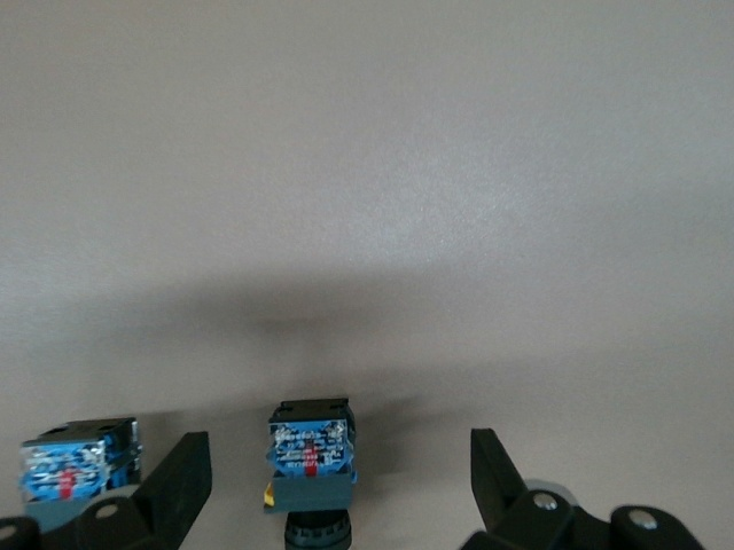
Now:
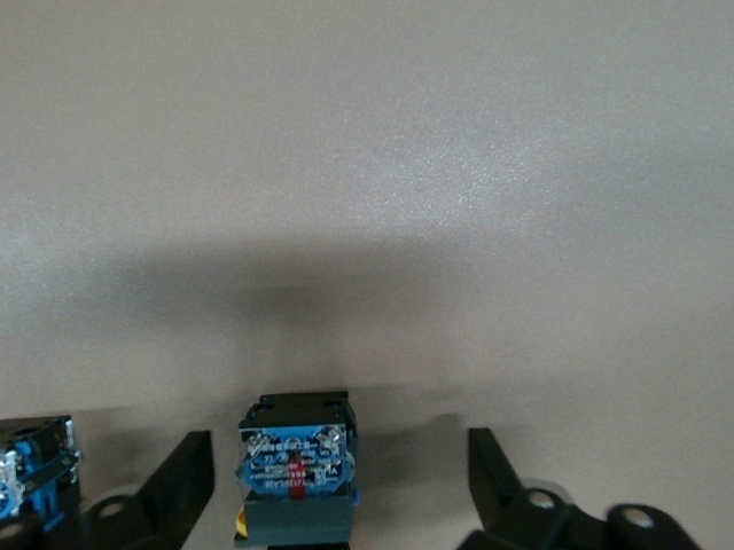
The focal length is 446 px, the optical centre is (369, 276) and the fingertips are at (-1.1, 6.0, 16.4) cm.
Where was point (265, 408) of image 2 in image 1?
[286, 410]
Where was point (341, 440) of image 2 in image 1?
[343, 432]
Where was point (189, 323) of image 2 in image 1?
[228, 346]
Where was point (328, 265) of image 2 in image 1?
[336, 299]
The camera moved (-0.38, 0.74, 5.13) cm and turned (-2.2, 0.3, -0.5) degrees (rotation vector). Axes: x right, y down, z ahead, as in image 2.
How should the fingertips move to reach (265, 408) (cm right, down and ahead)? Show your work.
Match in image 1: (286, 410)
Lens distortion: small
Without the rotation = (286, 410) rotated by (2.2, -0.3, 0.5) degrees = (283, 391)
Shift in x = 283 − 265 = 18 px
Pixels from centre = 283 − 369 = -86 px
Depth = (focal length × move right − pixels from centre × move ahead) ÷ shift = (446 × (-0.38) − (-86) × 5.13) ÷ 18 = (-169.48 − (-441.18)) ÷ 18 = 271.7 ÷ 18 = 15.1 cm
Right of the camera = (x − centre x) × depth ÷ focal length = (265 − 369) × 15.1 ÷ 446 = -3.5 cm
Down from the camera = (y − centre y) × depth ÷ focal length = (408 − 276) × 15.1 ÷ 446 = 4.5 cm
Offset = (right, down, depth) − fingertips = (-3.5, 4.5, 15.1) − (-1.1, 6.0, 16.4) = (-2.4, -1.5, -1.3) cm
Between the fingers? maybe
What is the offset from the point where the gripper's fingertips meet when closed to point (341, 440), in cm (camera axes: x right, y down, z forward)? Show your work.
Match in image 1: (343, 432)
Lens distortion: small
Without the rotation = (343, 432) rotated by (2.2, -0.3, 0.5) degrees = (340, 413)
Shift in y = 413 − 440 = -27 px
Pixels from centre = 413 − 276 = 137 px
Depth = (focal length × move down − pixels from centre × move ahead) ÷ shift = (446 × 0.74 − 137 × 5.13) ÷ (-27) = (330.04 − 702.81) ÷ (-27) = -372.77 ÷ (-27) = 13.8 cm
Right of the camera = (x − centre x) × depth ÷ focal length = (341 − 369) × 13.8 ÷ 446 = -0.9 cm
Down from the camera = (y − centre y) × depth ÷ focal length = (440 − 276) × 13.8 ÷ 446 = 5.1 cm
Offset = (right, down, depth) − fingertips = (-0.9, 5.1, 13.8) − (-1.1, 6.0, 16.4) = (0.2, -0.9, -2.6) cm
Between the fingers? maybe
